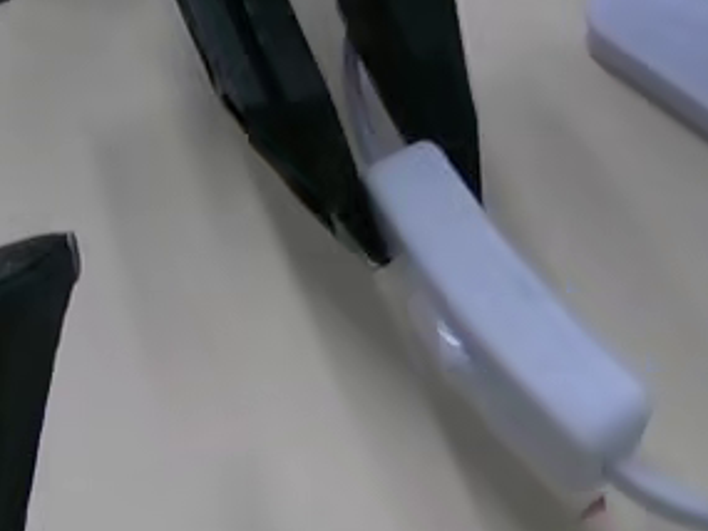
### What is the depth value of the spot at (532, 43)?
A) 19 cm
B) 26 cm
B

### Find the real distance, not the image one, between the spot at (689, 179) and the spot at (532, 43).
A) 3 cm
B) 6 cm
B

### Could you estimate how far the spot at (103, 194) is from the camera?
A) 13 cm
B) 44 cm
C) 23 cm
C

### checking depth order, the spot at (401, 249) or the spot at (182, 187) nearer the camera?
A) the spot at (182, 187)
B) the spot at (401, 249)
B

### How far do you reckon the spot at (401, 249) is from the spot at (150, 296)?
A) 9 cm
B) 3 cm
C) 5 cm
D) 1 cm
A

